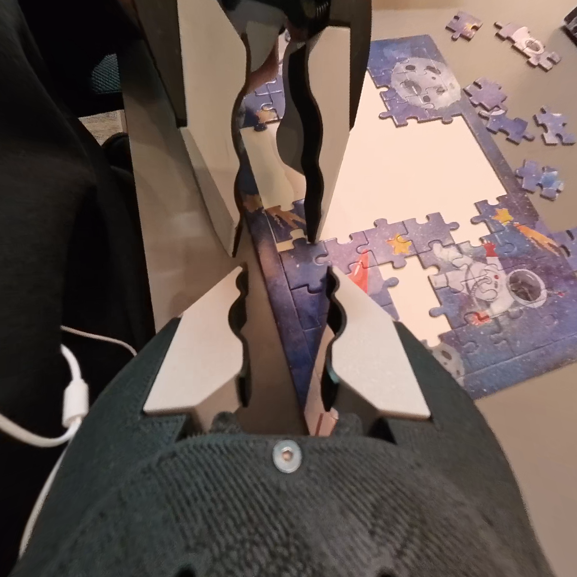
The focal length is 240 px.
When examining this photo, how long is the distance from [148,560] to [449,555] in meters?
0.047

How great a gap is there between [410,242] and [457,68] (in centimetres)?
19.1

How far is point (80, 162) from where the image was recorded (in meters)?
0.146

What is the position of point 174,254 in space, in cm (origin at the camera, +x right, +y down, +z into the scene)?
(-7.5, -2.3, 16.0)

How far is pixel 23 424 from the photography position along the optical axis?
98mm

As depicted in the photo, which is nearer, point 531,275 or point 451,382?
point 451,382

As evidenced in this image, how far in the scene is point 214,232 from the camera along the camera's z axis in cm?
16.6

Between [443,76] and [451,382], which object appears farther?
[443,76]

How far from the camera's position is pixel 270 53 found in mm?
132

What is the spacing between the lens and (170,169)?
17.6 cm

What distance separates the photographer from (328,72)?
0.375ft

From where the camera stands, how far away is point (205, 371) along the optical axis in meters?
0.072

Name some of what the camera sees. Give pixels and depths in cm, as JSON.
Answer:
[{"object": "border strip", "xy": [268, 281], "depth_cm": 15.9}, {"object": "space puzzle", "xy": [487, 340], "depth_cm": 15.9}]

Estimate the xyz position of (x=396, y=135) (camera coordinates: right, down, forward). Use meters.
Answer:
(0.088, -0.125, 0.199)

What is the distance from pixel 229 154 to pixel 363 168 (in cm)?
12.0

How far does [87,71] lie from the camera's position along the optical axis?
209 millimetres

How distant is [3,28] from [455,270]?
0.916 ft

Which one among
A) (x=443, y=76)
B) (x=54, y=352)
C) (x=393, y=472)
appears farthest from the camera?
(x=443, y=76)
